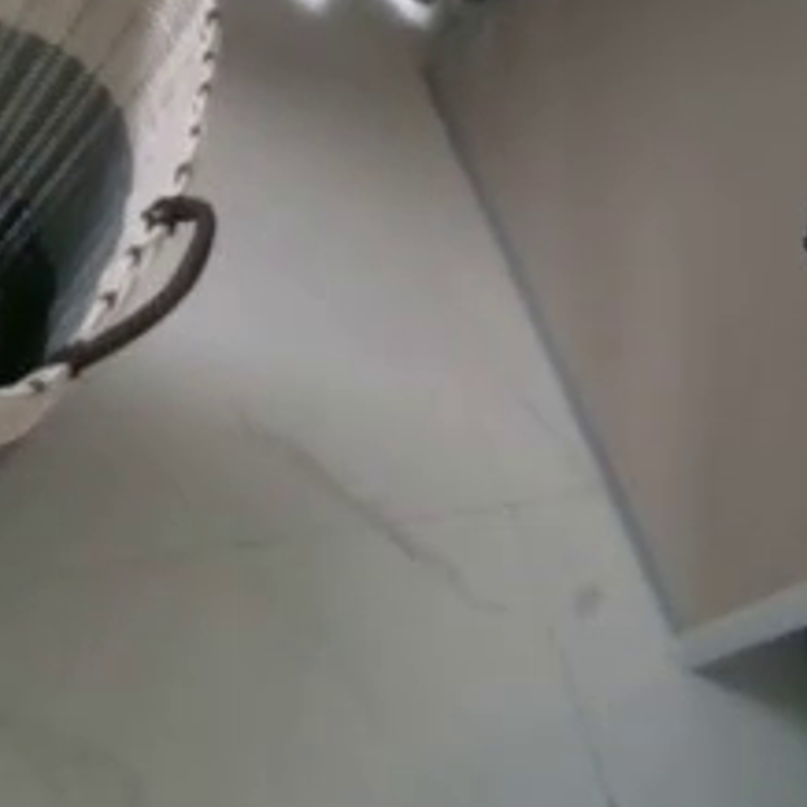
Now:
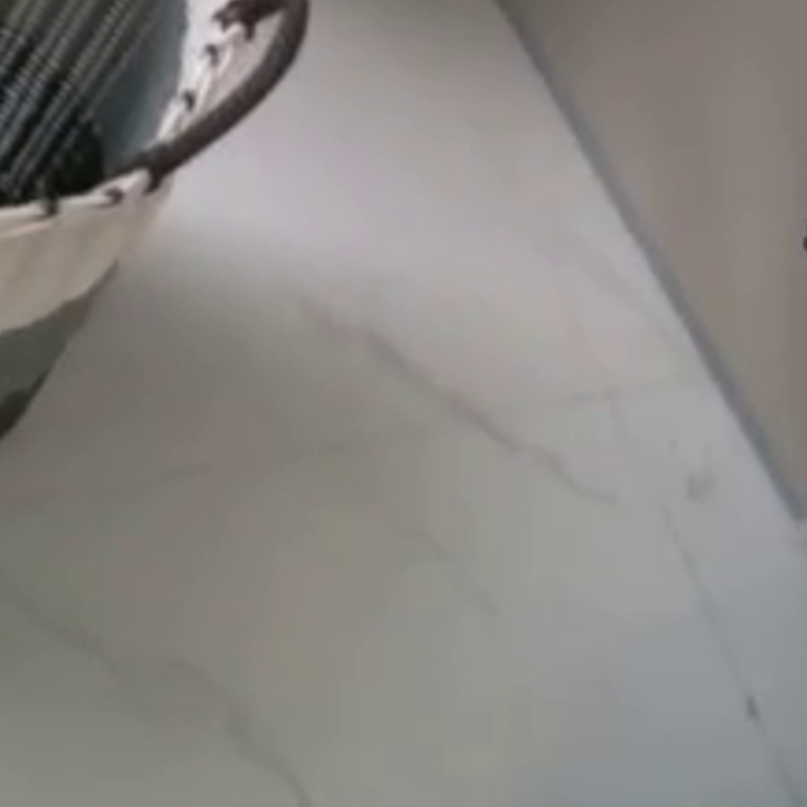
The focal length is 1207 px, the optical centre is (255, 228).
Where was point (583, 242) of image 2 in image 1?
[502, 361]
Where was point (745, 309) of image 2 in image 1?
[644, 436]
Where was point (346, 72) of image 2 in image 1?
[296, 188]
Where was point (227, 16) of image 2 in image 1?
[154, 215]
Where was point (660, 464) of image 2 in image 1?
[552, 577]
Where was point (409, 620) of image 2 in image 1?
[303, 714]
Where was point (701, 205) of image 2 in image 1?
[612, 336]
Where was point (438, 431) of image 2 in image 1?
[348, 537]
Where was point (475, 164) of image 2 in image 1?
[408, 282]
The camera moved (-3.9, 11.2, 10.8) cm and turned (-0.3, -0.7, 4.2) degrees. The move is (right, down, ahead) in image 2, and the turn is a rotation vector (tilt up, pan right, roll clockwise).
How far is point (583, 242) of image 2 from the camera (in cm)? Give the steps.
Match in image 1: (502, 361)
Lens distortion: small
Corrected for the turn = (502, 361) rotated by (0.3, 0.7, -4.2) degrees = (526, 336)
Disparity in y = 336 - 242 = 94 px
Pixels from centre = 336 - 228 = 108 px
Depth = (focal length × move down - pixels from centre × move ahead) / disparity = (1207 × 11.2 - 108 × 10.8) / 94 = (13518.4 - 1166.4) / 94 = 12352 / 94 = 131.4 cm
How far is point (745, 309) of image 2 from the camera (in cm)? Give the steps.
Match in image 1: (644, 436)
Lens distortion: small
Corrected for the turn = (644, 436) rotated by (0.3, 0.7, -4.2) degrees = (674, 401)
Disparity in y = 401 - 309 = 92 px
Pixels from centre = 401 - 228 = 173 px
Depth = (focal length × move down - pixels from centre × move ahead) / disparity = (1207 × 11.2 - 173 × 10.8) / 92 = (13518.4 - 1868.4) / 92 = 11650 / 92 = 126.6 cm
